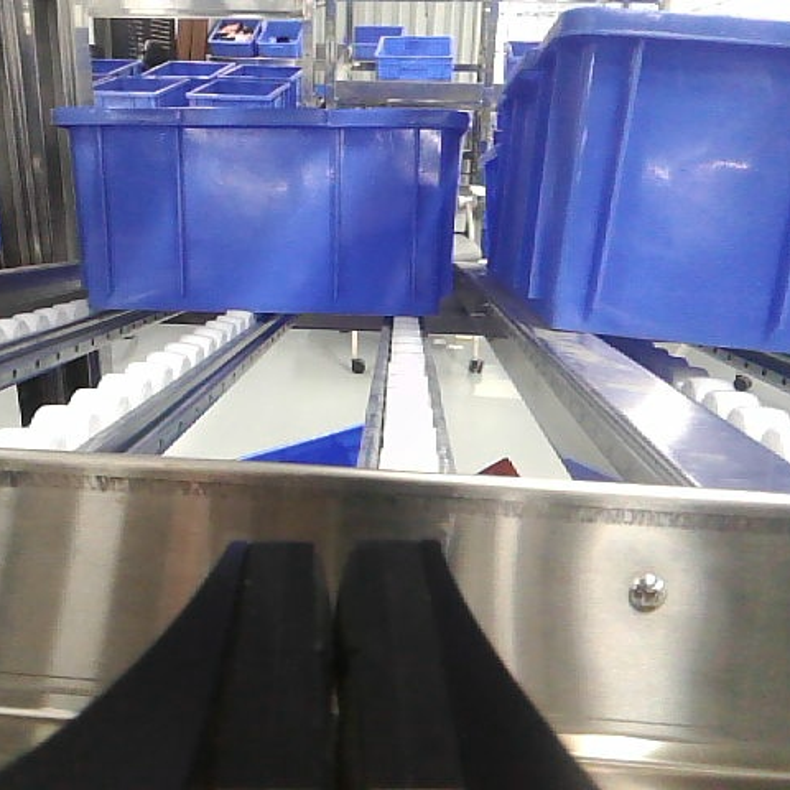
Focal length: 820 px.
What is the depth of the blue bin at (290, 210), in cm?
70.1
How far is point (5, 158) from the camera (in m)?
0.893
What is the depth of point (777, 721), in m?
0.205
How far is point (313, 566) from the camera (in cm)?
9.9
